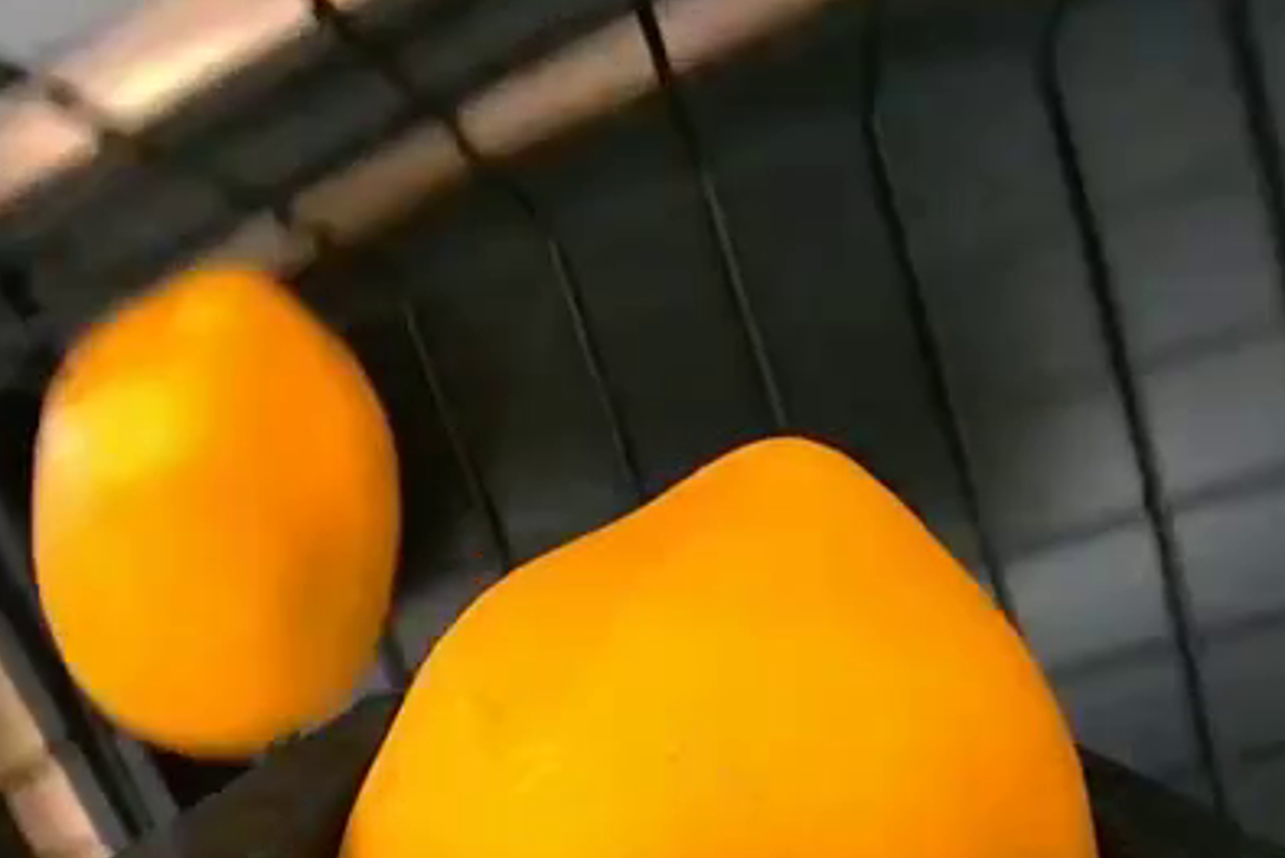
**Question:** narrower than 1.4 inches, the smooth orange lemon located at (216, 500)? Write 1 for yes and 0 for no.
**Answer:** 0

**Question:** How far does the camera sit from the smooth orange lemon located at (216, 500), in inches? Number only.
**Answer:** 6.2

